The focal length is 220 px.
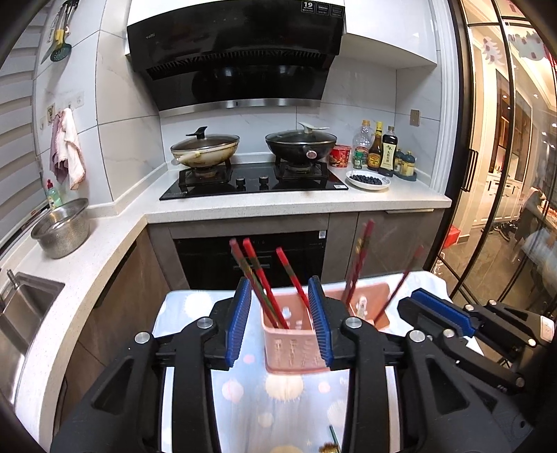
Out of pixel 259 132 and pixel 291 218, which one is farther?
pixel 259 132

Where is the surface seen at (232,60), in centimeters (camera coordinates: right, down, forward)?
(-20.8, -74.9, 74.6)

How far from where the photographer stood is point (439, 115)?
72.9 cm

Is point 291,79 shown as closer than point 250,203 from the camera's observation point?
No

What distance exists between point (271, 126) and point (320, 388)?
1.184 meters

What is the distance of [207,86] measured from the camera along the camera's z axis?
0.862 meters

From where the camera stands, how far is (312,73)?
0.844 m

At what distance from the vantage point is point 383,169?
1.004 metres

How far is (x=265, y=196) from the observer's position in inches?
29.94

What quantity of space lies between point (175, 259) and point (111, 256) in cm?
34.9

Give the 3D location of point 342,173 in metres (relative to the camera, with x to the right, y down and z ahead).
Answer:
(0.315, -0.259, 1.008)

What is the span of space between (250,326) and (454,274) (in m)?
1.093

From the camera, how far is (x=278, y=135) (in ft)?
2.902

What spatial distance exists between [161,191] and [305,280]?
75.2cm

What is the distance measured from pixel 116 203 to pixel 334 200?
32.19 inches

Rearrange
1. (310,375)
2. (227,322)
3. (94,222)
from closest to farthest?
1. (227,322)
2. (310,375)
3. (94,222)

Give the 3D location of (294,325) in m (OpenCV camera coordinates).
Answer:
(0.024, 0.152, 0.305)

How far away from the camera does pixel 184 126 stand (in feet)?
3.445

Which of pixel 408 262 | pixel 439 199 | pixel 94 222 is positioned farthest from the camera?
pixel 408 262

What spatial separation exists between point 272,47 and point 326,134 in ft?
1.536

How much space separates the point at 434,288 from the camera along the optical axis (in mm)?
432

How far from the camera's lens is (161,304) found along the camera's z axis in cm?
75.5

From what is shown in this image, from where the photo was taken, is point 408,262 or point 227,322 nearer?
point 227,322
